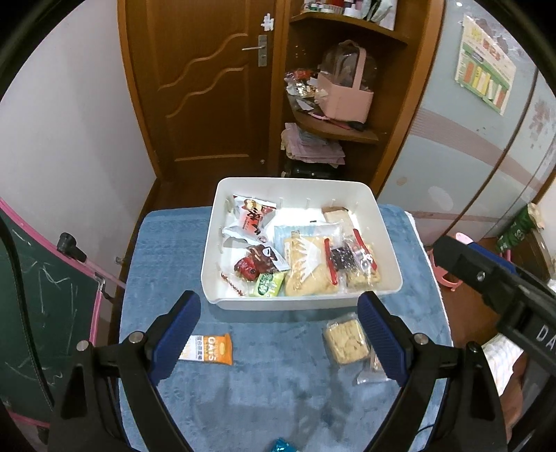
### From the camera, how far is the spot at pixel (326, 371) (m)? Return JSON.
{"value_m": 0.293}

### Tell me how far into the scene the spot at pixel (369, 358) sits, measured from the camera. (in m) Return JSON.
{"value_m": 0.300}

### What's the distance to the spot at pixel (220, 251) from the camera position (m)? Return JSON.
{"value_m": 0.398}

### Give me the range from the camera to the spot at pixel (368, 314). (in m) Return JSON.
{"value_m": 0.098}

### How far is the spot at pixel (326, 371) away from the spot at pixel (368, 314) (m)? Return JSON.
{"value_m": 0.270}

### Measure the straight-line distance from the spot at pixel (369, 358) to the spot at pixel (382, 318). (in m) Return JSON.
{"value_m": 0.298}

